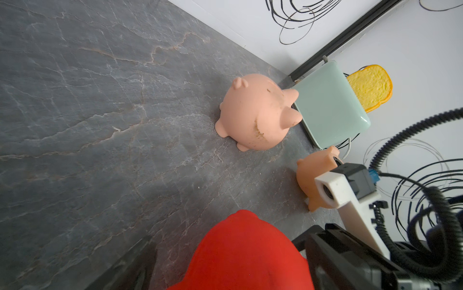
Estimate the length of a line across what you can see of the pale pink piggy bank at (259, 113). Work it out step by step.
True span ~ 11.3 cm
Opposite edges: (240, 149), (276, 84)
Span in pixels = sqrt((276 - 240)**2 + (149 - 84)**2) = 74 px
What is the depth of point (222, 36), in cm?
41.7
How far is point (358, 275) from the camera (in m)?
0.062
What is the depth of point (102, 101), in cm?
16.6
